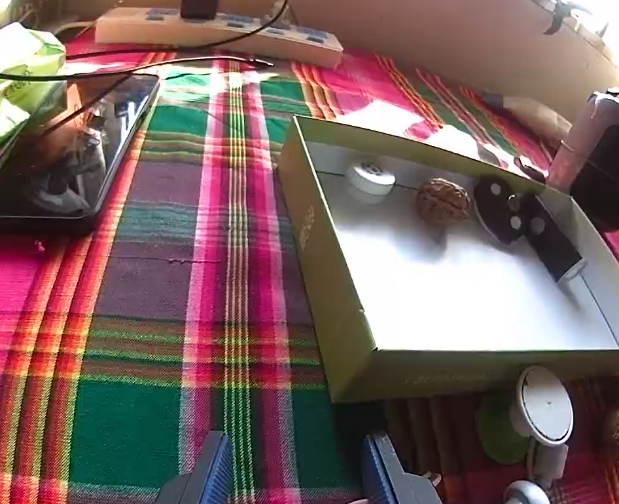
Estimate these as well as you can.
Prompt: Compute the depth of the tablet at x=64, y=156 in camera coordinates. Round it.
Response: roughly 7 in

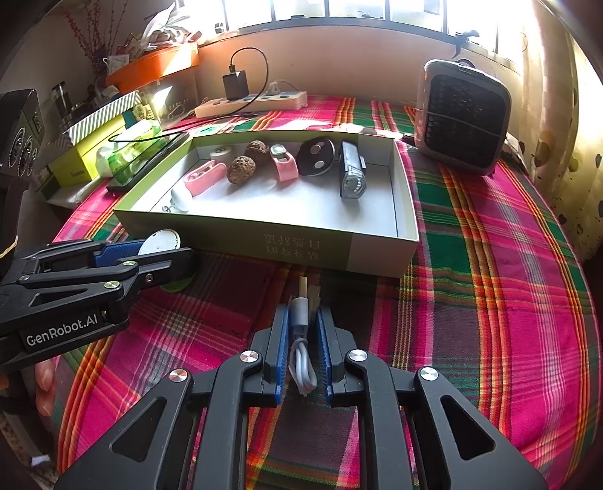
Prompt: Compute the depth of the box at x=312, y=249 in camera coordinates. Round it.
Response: roughly 5 in

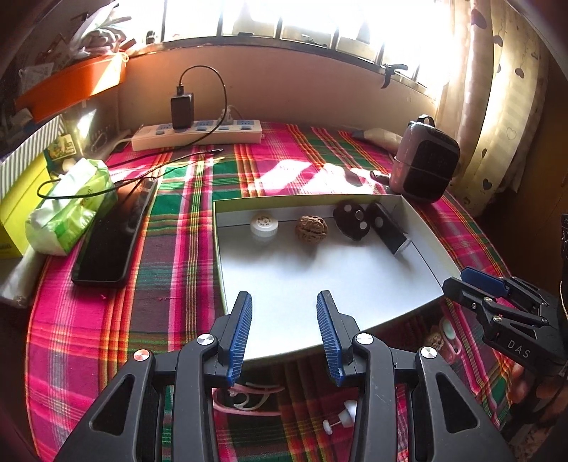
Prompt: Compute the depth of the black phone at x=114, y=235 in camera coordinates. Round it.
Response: roughly 7 in

